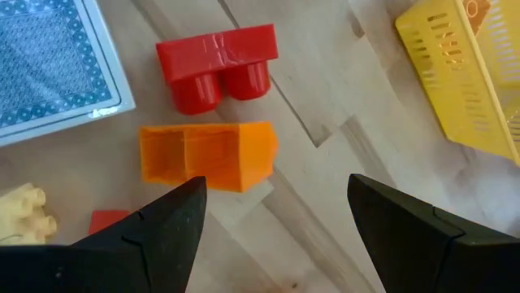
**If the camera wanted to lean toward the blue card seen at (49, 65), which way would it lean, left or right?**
Left.

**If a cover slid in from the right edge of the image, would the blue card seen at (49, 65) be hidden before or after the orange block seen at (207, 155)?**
After.

